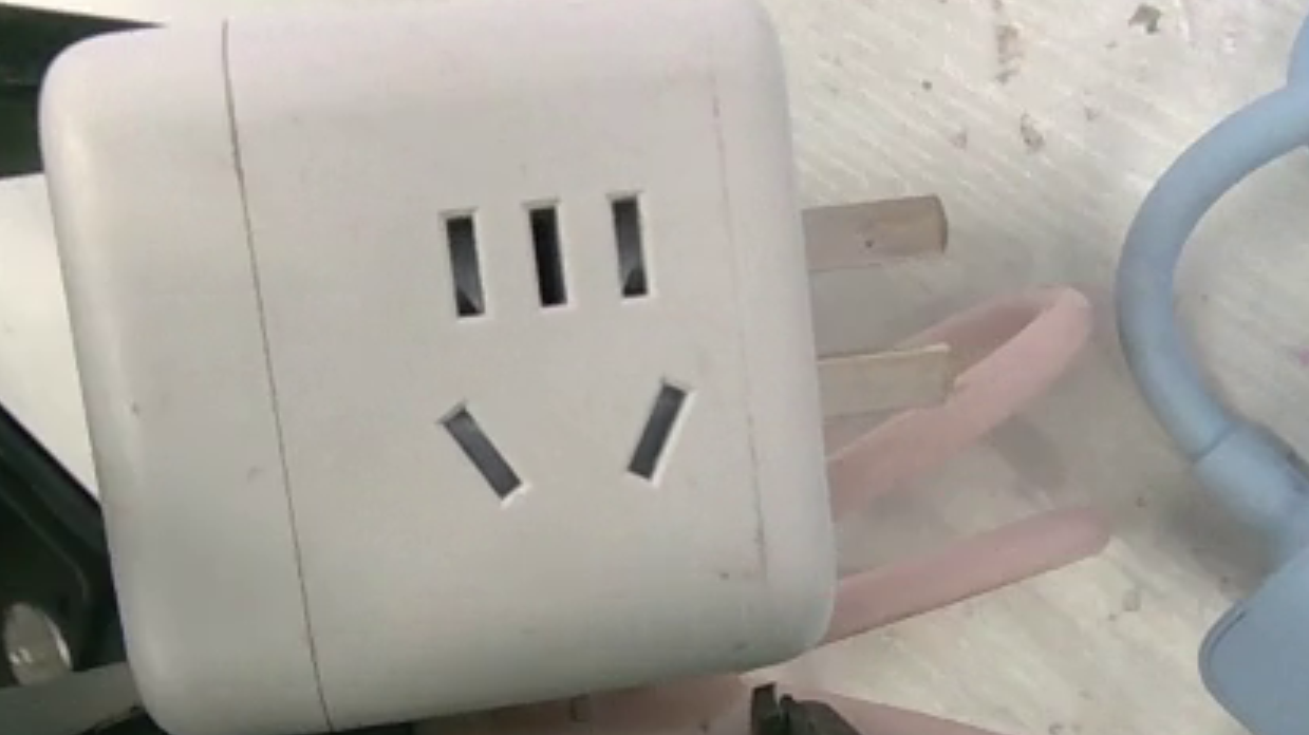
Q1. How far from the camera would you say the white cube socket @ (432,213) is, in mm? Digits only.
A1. 103

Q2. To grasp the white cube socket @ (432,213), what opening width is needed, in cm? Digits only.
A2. 6

